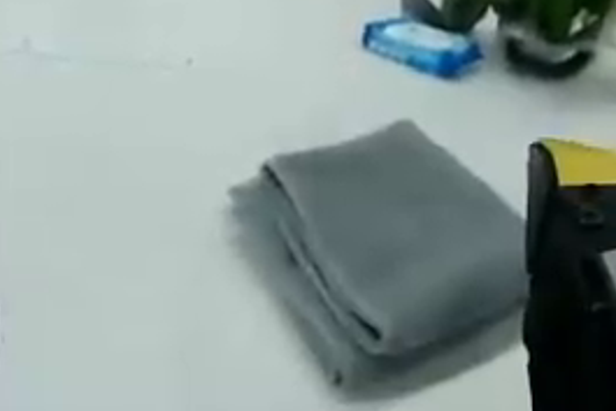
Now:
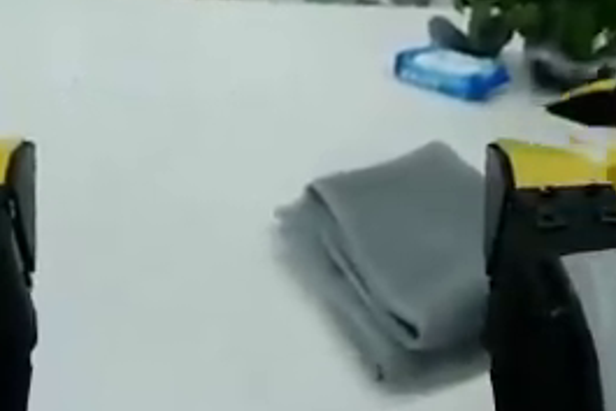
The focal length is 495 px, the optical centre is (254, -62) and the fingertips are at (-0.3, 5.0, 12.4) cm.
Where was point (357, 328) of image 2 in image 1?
[312, 327]
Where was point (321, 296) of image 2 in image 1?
[275, 288]
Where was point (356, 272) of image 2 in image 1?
[314, 264]
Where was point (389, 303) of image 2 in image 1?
[349, 300]
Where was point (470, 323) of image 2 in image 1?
[447, 324]
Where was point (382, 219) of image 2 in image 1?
[343, 205]
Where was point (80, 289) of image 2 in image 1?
[35, 263]
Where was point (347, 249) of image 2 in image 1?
[305, 237]
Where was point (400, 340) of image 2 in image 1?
[361, 342]
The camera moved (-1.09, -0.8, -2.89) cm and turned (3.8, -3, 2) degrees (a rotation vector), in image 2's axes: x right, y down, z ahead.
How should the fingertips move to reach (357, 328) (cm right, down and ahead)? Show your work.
Match in image 1: (312, 327)
Lens distortion: too large to triangulate
Estimated depth ≈ 22.7 cm
Right of the camera ≈ 6.3 cm
Down from the camera ≈ 23.8 cm
Offset = (right, down, depth) - fingertips = (6.3, 23.8, 22.7) - (-0.3, 5.0, 12.4) = (6.6, 18.8, 10.3) cm
Between the fingers? no
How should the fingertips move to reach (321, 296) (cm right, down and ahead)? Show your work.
Match in image 1: (275, 288)
Lens distortion: too large to triangulate
Estimated depth ≈ 25.9 cm
Right of the camera ≈ 4.4 cm
Down from the camera ≈ 23.4 cm
Offset = (right, down, depth) - fingertips = (4.4, 23.4, 25.9) - (-0.3, 5.0, 12.4) = (4.7, 18.4, 13.5) cm
Between the fingers? no
